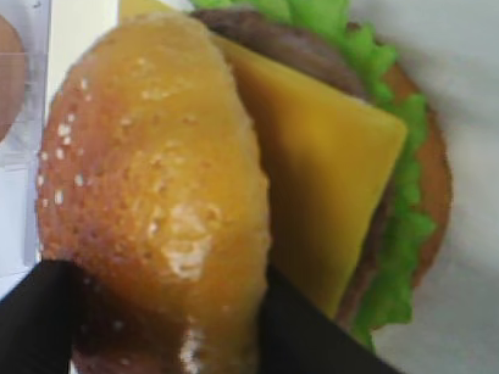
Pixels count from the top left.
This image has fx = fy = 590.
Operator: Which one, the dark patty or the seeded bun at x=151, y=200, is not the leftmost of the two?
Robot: the dark patty
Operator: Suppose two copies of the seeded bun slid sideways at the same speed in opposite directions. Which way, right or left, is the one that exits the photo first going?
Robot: left
